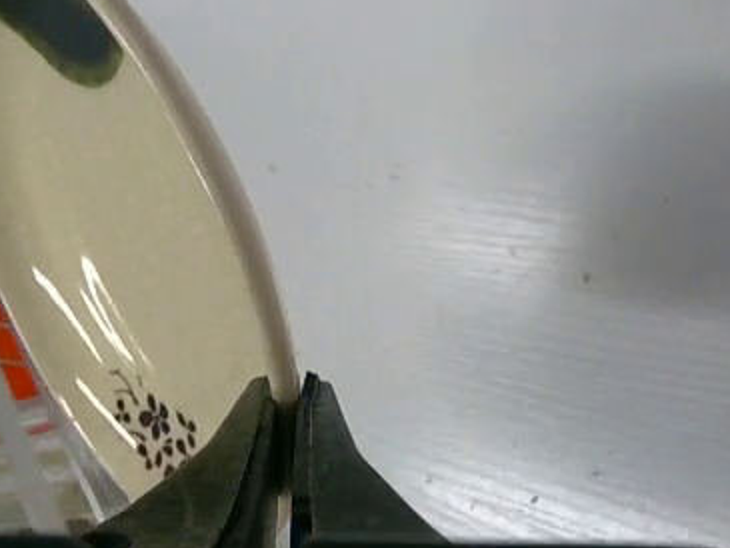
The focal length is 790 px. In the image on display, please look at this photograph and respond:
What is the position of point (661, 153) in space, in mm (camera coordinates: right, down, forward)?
(98, -40, 267)

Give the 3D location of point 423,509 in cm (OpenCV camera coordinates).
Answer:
(2.4, 9.9, 33.0)

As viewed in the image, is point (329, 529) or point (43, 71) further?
point (43, 71)

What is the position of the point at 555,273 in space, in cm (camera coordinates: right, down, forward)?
(6.9, 0.0, 29.1)

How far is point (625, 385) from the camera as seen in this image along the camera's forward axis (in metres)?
0.273

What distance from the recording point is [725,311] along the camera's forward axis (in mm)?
252

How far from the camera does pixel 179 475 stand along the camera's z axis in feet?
0.311

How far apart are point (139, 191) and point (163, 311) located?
30mm

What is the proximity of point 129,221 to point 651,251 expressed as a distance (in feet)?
0.568

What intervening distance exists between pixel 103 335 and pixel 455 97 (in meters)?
0.179

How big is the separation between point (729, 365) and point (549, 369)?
6.3cm

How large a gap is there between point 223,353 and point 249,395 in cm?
4.8

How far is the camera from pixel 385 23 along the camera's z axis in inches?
13.72

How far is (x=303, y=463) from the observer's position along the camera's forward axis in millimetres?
100

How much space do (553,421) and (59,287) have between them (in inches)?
7.04

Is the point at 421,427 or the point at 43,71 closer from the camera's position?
the point at 43,71

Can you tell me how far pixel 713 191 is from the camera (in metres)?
0.256

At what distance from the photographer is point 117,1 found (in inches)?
5.23

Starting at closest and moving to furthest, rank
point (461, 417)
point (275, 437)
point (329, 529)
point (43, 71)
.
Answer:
1. point (329, 529)
2. point (275, 437)
3. point (43, 71)
4. point (461, 417)

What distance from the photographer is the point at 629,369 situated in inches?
10.72

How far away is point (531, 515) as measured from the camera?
0.295 metres

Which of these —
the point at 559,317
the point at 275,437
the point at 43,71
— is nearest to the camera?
the point at 275,437
